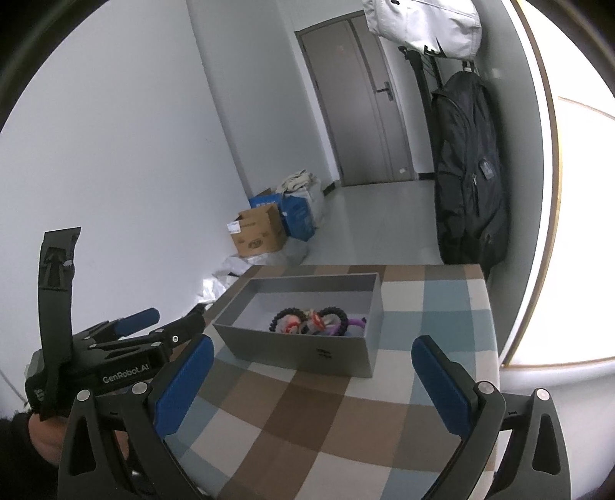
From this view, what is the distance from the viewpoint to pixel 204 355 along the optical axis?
91mm

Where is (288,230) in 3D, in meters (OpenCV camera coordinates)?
(-0.154, -0.224, 1.418)

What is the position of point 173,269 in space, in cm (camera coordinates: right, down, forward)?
(-69.2, 1.0, 102.5)

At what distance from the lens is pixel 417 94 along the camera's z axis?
1.658m

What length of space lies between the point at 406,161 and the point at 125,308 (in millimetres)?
2563

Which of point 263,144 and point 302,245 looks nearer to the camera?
point 302,245

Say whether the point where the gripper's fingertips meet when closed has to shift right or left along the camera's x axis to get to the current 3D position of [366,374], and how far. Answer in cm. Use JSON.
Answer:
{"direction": "right", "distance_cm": 5.1}

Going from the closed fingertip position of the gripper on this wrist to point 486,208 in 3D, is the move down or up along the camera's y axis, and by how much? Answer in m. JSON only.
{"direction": "up", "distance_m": 0.149}

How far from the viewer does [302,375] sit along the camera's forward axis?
24.0 centimetres

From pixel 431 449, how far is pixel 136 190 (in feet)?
4.067

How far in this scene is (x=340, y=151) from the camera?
7.800ft

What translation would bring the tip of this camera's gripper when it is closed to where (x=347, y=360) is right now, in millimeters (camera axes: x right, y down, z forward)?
(30, 49, 77)

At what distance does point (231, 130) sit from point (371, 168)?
1580 millimetres

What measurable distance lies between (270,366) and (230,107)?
1609 millimetres

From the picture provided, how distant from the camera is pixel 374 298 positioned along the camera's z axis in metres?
0.230

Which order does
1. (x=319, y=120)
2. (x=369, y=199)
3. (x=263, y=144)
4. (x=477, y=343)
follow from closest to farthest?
(x=477, y=343), (x=263, y=144), (x=369, y=199), (x=319, y=120)

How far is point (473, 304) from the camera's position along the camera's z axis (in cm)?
24.3

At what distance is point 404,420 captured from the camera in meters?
0.162

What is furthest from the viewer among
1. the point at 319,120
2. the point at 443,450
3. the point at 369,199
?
the point at 319,120

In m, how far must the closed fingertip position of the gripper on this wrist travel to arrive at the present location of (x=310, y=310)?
0.190

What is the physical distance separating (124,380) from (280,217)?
1.275 metres

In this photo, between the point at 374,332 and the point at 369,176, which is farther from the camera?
the point at 369,176

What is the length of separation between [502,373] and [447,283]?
36.9cm

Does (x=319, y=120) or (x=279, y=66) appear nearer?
(x=279, y=66)

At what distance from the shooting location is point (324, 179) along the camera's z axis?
7.944 ft

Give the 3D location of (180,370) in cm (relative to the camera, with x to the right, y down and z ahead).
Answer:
(-4.9, 3.8, 7.2)

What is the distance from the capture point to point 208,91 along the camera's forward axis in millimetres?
1040
